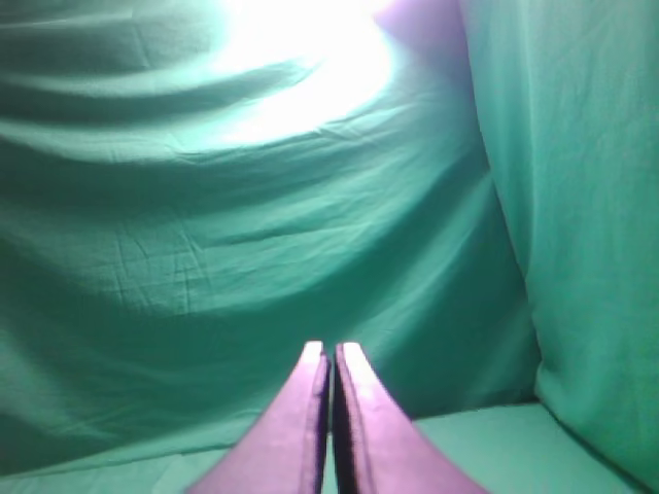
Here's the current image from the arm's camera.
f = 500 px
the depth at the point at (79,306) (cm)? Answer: Around 78.8 cm.
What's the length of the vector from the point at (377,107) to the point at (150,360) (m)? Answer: About 0.514 m, straight-line.
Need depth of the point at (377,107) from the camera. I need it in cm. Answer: About 74.4 cm.
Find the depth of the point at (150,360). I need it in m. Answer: Looks like 0.778 m.
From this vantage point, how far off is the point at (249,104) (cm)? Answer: I'd estimate 77.6 cm.
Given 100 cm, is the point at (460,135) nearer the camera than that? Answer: yep
